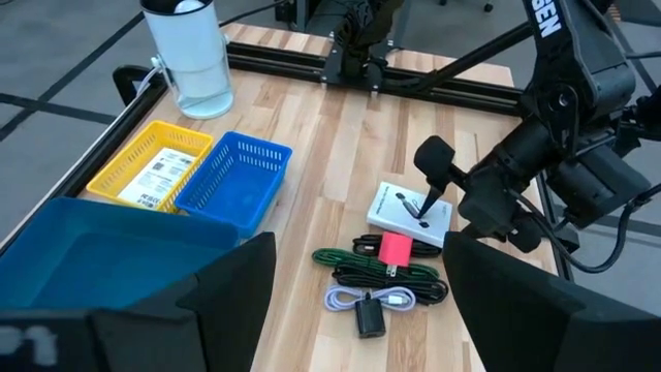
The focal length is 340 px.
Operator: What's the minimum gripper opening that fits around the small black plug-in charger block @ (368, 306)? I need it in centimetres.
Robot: Looks like 3.2 cm.
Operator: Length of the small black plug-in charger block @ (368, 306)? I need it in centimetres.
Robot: Looks like 4.9 cm.
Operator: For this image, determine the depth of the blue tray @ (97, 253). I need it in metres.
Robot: About 0.447 m.
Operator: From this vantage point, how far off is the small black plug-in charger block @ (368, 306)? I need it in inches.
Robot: Approximately 15.8 in.
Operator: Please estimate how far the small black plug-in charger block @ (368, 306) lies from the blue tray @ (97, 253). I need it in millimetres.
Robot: My estimate is 367 mm.
